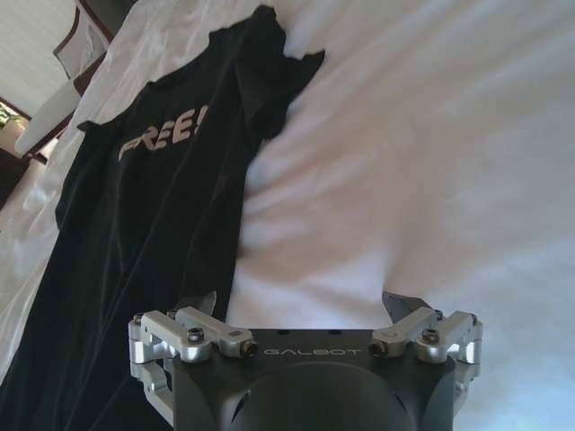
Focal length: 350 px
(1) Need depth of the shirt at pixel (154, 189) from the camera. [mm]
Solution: 456 millimetres.
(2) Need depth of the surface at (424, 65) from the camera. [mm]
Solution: 298 millimetres.
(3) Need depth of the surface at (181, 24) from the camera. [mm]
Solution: 829 millimetres.
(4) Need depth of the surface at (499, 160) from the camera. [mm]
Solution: 218 millimetres.
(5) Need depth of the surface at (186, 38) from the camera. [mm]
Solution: 749 millimetres.
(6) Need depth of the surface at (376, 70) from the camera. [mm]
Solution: 334 millimetres.
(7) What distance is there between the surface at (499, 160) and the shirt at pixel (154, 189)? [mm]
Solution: 385 millimetres.
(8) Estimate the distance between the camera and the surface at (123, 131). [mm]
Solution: 627 millimetres.
